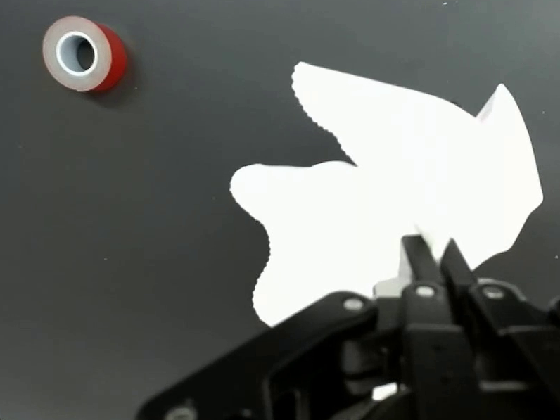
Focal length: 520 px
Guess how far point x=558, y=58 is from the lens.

14.2 in.

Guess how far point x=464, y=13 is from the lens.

14.4 in.

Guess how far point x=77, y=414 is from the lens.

19.9 in.

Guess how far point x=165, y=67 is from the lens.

16.3 in.

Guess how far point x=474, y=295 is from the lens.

4.8 in.

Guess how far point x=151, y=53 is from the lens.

16.3 in.

